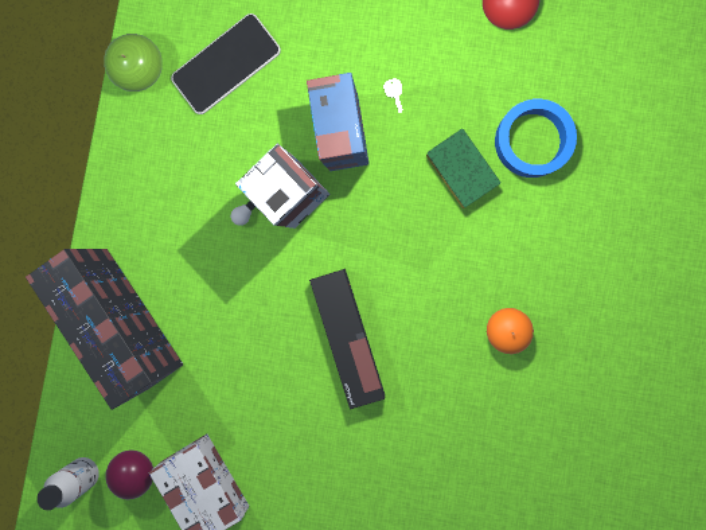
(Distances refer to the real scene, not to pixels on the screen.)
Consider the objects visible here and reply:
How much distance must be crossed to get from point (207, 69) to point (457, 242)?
1.433ft

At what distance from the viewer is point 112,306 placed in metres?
1.097

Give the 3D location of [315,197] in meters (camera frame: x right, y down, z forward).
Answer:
(-0.049, -0.088, 1.092)

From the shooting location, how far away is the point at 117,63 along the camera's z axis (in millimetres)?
1140

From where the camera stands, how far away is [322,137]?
1031 mm

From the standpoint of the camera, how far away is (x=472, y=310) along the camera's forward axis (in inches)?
46.99

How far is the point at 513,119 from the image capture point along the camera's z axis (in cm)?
113.7

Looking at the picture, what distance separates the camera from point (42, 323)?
203.3cm

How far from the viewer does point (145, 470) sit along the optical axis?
1.177 metres

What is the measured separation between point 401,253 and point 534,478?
0.358 metres

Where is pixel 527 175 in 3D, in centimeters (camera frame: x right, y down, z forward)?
(23.8, -12.2, 115.8)

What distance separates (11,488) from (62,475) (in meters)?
1.039

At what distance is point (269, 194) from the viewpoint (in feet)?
3.295

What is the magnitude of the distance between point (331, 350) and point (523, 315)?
26.4 cm
